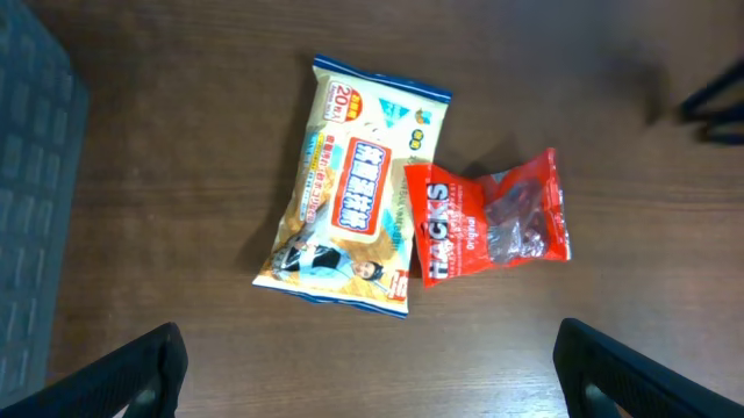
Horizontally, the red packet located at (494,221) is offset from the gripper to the right.
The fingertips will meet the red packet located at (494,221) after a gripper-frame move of 111 mm to the right, 88 mm down and 234 mm forward.
